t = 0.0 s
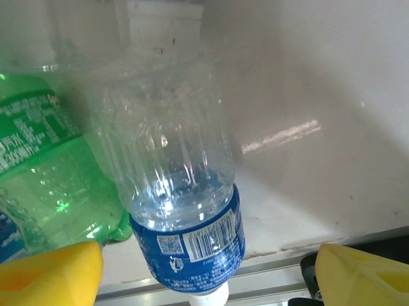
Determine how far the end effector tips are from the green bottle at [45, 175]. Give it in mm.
About 97 millimeters
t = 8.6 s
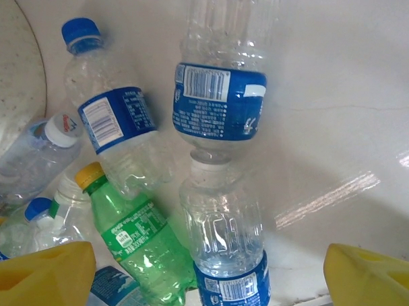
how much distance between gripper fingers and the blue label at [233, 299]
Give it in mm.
About 133 millimeters
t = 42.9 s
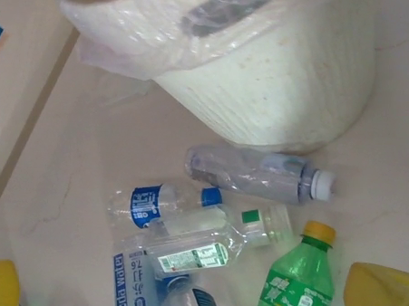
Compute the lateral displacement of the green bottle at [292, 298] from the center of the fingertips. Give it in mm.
Right by 101 millimeters
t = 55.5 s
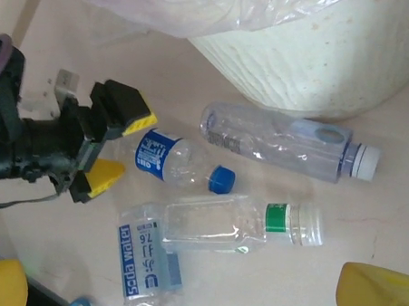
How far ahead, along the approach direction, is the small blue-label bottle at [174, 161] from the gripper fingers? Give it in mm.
About 281 millimeters
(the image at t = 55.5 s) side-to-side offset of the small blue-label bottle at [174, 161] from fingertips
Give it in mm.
Left by 7 millimeters
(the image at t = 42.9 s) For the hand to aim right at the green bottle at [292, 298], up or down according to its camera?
Down
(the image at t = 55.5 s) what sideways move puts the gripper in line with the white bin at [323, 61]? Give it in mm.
Right by 100 millimeters
